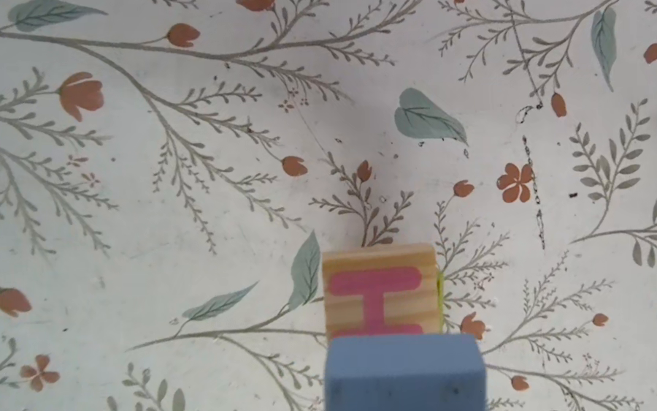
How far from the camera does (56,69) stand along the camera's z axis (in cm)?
20.0

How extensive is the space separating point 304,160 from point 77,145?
82 millimetres

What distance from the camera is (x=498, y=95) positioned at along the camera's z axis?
0.653 feet

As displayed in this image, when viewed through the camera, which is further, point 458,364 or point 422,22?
point 422,22

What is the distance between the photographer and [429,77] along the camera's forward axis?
199mm

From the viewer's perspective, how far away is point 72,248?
0.665 feet

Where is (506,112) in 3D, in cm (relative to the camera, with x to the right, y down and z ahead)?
(7.6, -3.7, 19.9)

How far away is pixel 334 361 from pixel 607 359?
0.558 feet

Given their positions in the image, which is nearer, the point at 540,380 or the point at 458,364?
the point at 458,364

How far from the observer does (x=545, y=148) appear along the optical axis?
7.87 inches

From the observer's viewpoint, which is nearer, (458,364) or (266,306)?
(458,364)

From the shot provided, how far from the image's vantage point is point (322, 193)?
0.661 ft

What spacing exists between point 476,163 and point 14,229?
17.6 centimetres

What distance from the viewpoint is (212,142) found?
20.1 cm

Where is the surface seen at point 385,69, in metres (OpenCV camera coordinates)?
(0.024, -0.052, 0.199)

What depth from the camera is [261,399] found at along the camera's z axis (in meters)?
0.20

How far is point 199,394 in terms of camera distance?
0.673ft

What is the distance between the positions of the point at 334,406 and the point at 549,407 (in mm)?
158

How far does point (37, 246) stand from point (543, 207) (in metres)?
0.20

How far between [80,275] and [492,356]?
6.46 inches

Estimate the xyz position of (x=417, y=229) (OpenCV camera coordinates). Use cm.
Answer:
(3.8, 0.9, 20.2)
